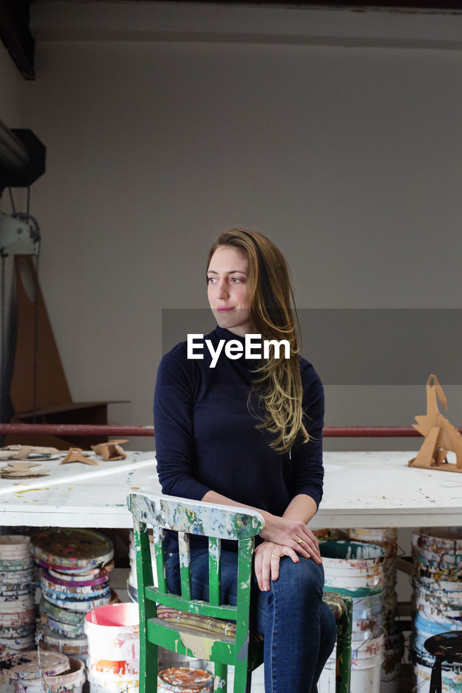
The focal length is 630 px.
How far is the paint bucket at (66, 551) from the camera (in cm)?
217.6
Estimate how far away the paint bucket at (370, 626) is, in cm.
200.8
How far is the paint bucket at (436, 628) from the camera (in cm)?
210.5
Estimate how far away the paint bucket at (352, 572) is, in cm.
197.8
